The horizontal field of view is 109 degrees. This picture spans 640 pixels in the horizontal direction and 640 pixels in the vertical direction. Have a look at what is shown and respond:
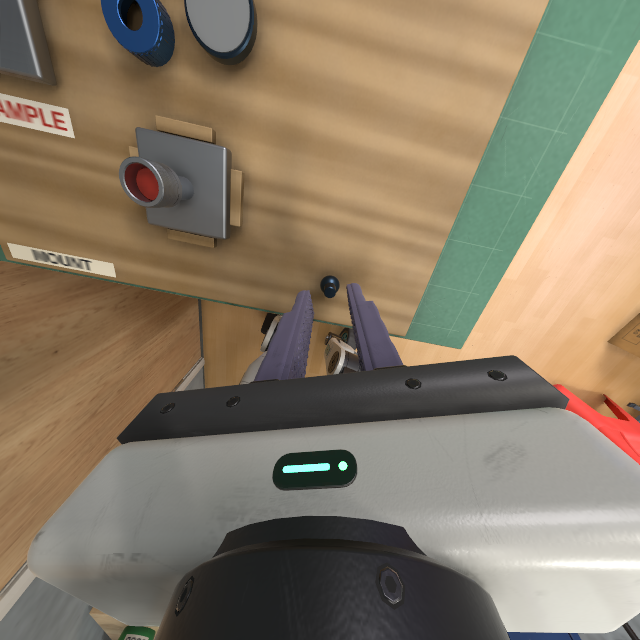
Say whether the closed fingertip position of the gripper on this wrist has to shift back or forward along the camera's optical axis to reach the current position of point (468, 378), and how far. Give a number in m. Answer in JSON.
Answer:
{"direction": "back", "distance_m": 0.140}

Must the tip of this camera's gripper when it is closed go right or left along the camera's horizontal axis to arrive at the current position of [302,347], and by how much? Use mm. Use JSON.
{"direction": "left", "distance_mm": 19}

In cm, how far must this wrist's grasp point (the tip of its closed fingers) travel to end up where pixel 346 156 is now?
12.4

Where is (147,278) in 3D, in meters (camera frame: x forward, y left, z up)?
(0.253, 0.193, 0.046)

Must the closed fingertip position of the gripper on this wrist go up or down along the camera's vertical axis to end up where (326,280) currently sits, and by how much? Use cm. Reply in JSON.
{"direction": "up", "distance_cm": 2.2}

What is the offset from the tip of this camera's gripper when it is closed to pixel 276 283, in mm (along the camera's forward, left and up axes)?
(43, 57, 21)

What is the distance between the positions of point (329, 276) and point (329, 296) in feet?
0.09

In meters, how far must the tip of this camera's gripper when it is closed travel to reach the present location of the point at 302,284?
0.06

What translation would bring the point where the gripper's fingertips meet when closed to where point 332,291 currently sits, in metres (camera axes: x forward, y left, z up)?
(0.012, -0.003, 0.009)

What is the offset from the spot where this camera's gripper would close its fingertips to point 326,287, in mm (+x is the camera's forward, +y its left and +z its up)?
(13, 3, 13)

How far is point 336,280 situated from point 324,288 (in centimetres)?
1.9

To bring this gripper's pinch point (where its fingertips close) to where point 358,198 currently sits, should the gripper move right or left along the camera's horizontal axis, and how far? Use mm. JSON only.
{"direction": "right", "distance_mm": 27}

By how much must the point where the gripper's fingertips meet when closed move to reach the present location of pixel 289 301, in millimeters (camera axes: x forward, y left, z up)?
(52, 44, 2)

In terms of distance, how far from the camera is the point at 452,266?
0.810 feet

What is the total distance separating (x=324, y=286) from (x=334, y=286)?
1.1 centimetres

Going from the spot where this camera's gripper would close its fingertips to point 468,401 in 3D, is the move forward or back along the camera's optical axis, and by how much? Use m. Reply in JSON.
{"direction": "back", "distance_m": 0.147}

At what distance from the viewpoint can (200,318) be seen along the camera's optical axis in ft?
4.12

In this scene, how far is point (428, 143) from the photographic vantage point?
0.19 metres

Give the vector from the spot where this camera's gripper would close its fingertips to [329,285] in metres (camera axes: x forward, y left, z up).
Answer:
(0.015, 0.000, 0.015)

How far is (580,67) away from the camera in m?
0.18
